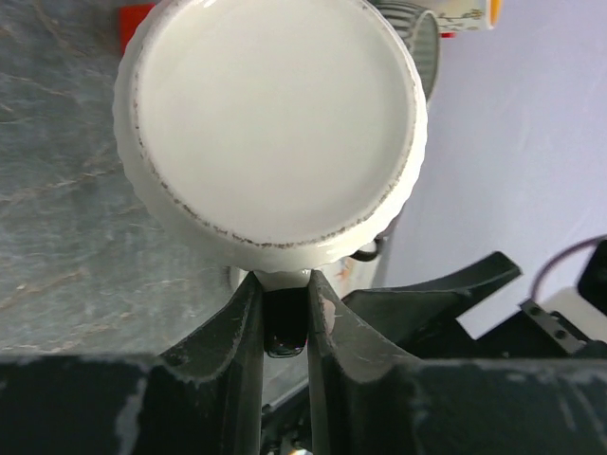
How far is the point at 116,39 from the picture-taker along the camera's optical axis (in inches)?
8.04

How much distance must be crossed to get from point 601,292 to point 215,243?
0.785ft

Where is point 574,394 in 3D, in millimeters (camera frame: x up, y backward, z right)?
(-13, -33, 21)

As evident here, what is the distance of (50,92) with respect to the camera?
0.182m

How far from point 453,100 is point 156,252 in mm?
586

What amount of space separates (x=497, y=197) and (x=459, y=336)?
46.5 centimetres

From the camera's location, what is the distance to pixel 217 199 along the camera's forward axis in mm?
98

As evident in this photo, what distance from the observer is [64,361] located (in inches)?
1.33

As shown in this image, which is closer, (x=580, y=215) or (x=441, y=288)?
(x=441, y=288)

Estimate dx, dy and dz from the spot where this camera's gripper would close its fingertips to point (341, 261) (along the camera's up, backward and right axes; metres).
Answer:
(-0.022, -0.356, 0.053)

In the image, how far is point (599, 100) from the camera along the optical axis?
23.27 inches

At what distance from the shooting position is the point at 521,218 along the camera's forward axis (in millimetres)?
643

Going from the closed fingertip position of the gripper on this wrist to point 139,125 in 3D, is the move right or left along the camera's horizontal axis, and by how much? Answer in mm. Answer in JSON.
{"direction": "left", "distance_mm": 32}

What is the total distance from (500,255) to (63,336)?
10.50 inches

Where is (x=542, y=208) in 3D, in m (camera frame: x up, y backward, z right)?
(0.029, -0.629, 0.363)

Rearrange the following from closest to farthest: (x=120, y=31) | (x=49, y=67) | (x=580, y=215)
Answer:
(x=49, y=67) → (x=120, y=31) → (x=580, y=215)

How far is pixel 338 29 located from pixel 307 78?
0.053 ft

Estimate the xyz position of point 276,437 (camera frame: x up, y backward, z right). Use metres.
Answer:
(-0.230, -0.446, -0.030)

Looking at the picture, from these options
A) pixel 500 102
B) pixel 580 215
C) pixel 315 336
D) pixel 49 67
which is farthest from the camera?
pixel 500 102

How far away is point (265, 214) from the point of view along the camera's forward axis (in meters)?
0.099

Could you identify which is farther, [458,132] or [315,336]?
[458,132]

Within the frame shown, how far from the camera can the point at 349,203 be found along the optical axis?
0.103 m

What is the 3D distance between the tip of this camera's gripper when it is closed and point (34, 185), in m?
0.129

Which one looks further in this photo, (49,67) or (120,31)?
(120,31)

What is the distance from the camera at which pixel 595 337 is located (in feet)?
0.757

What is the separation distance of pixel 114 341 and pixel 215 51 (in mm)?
201

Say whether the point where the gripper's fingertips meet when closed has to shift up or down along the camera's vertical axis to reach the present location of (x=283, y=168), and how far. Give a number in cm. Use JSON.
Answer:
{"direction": "up", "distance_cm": 3.4}
